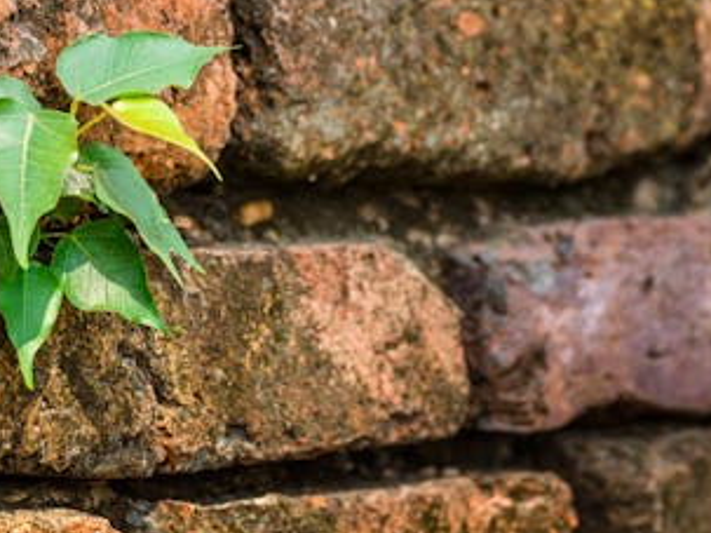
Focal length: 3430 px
Question: Distance of the green leaf near <130, 64> relative to the point at <524, 142>?
A. 0.34 metres
B. 0.67 metres
C. 0.24 metres
D. 0.48 metres
Answer: C

Question: Guess how far the plant seedling is from the lens.
A. 1.25 metres
B. 0.81 metres
Answer: A

Question: Range to the brick near <188, 381>?
A. 2.42 metres
B. 0.69 metres
C. 1.29 metres
Answer: C

Question: The plant seedling near <76, 184> and the brick near <188, 381>: distance?
A. 0.06 metres
B. 0.03 metres
C. 0.09 metres
Answer: C

